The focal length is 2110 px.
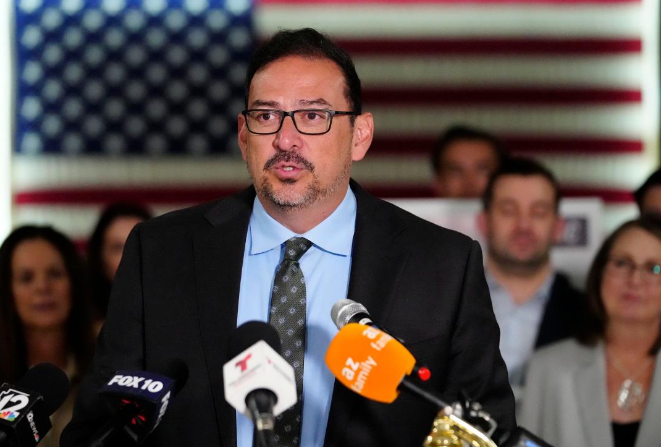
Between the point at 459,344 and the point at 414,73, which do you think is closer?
the point at 459,344

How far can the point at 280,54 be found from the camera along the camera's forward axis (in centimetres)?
456

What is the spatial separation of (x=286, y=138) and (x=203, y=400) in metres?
0.57

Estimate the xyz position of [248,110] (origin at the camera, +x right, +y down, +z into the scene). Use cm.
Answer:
(-17, -24, 450)

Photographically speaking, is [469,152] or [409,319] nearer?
[409,319]

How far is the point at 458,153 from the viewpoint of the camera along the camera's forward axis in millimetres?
9967

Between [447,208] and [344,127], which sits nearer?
[344,127]

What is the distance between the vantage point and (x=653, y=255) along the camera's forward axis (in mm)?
7710

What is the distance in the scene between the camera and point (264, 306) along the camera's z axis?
14.9 feet

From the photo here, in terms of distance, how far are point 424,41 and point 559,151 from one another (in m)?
1.02

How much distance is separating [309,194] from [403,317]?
0.33 meters

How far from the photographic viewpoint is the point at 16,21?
40.1ft

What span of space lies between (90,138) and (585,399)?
555 cm

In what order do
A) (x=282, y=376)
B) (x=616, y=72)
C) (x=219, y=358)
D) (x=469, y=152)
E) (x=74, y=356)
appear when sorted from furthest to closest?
1. (x=616, y=72)
2. (x=469, y=152)
3. (x=74, y=356)
4. (x=219, y=358)
5. (x=282, y=376)

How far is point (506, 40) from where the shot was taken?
12.3 meters

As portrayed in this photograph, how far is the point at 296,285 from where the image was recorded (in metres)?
4.52

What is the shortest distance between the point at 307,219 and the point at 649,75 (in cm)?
787

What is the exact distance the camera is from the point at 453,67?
40.7 ft

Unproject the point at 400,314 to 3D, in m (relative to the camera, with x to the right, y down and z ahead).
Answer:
(0.15, 0.19, 4.42)

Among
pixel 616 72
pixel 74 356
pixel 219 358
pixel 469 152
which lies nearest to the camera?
pixel 219 358

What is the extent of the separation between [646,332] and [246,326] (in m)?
4.42

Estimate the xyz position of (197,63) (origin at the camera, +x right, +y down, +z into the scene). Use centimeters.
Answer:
(-78, -94, 1242)

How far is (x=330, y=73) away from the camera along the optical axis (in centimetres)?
456
